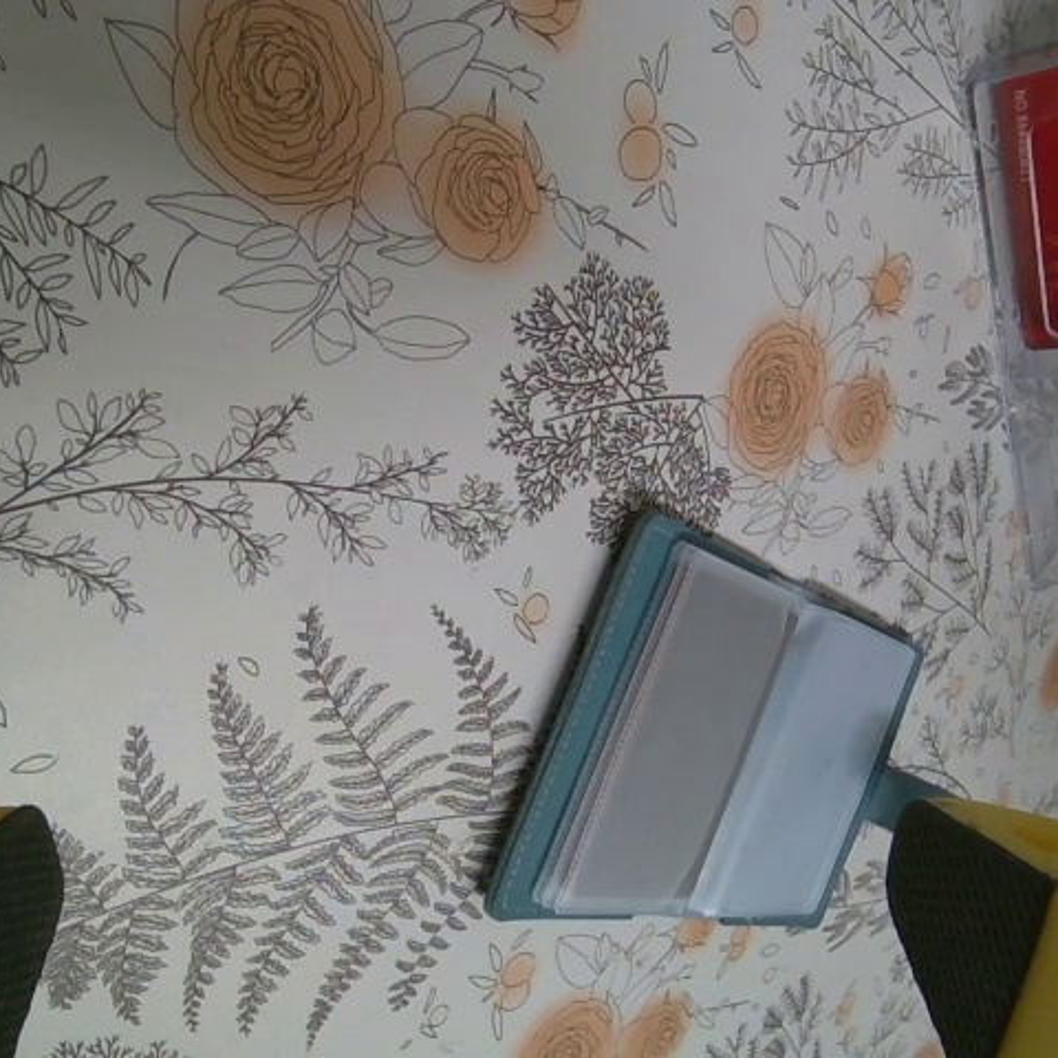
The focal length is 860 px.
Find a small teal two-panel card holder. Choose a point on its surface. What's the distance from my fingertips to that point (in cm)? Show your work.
Where the fingertips would meet: pixel (471, 844), depth ≈ 9.4 cm
Small teal two-panel card holder: pixel (708, 776), depth ≈ 23.2 cm
Ahead = object depth − fingertip depth = 23.2 − 9.4 = 13.8 cm
Right of the fingertips ≈ 6.7 cm
Down from the fingertips ≈ 3.2 cm
Total distance = √(ahead² + right² + down²) = √(13.8² + 6.7² + 3.2²) = 15.7 cm
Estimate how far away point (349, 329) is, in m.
0.16
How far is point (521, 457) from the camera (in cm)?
18.5
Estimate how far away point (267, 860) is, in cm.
17.2
